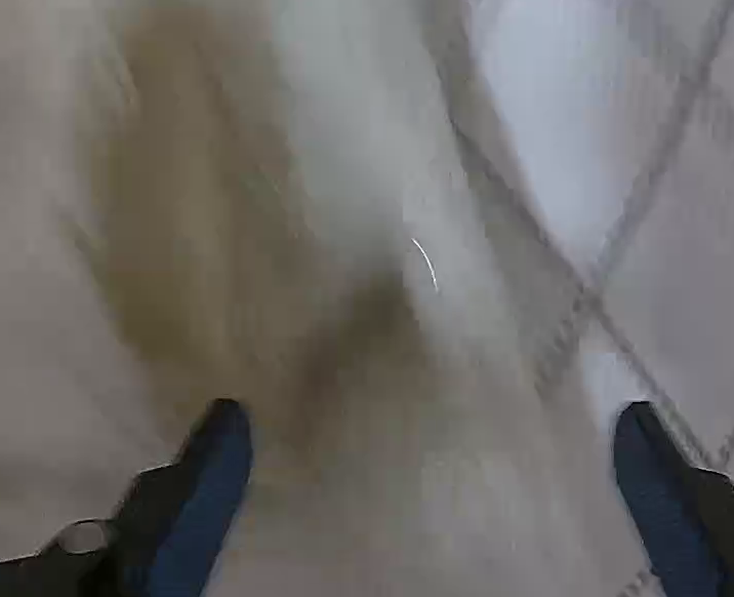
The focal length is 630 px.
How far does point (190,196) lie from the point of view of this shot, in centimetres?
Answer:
11.3 cm.
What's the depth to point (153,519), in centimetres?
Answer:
7.8 cm.
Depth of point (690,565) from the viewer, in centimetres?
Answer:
7.0 cm.
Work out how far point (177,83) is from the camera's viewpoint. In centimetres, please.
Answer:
11.1 cm.
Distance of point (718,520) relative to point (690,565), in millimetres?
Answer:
7 mm.
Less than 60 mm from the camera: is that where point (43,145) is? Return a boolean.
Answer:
False
